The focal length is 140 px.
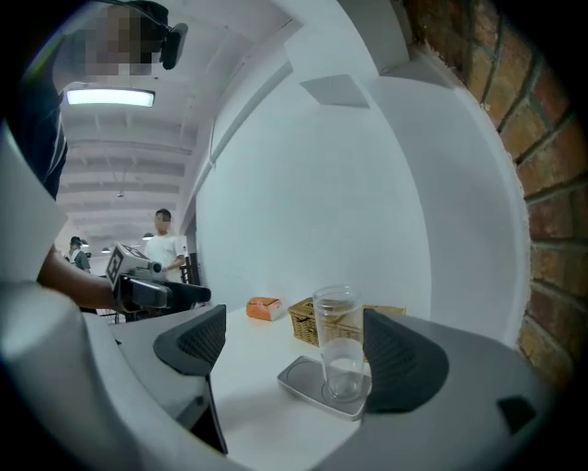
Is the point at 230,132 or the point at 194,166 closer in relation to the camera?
the point at 230,132

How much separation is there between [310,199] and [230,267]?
2.839 ft

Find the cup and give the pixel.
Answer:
[338, 342]

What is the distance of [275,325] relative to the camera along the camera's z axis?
49.9 centimetres

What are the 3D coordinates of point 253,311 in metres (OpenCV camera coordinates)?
(-0.190, 0.344, 0.579)

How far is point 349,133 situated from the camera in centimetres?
40.0

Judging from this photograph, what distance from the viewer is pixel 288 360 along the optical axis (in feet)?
0.96

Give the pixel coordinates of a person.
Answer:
(162, 241)

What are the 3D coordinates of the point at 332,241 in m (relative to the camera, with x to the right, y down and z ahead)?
(0.130, 0.018, 0.470)

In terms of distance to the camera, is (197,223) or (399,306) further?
(197,223)

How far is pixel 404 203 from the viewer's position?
308 mm

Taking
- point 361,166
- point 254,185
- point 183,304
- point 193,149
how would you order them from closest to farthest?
point 183,304
point 361,166
point 254,185
point 193,149

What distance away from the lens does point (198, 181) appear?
5.284 ft

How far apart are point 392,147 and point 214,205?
145.0 centimetres

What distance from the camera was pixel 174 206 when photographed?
3.83 meters

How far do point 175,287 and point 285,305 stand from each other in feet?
1.73

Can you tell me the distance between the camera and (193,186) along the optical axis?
1.86 metres

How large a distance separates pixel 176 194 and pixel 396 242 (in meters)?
5.41

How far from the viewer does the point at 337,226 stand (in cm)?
45.5
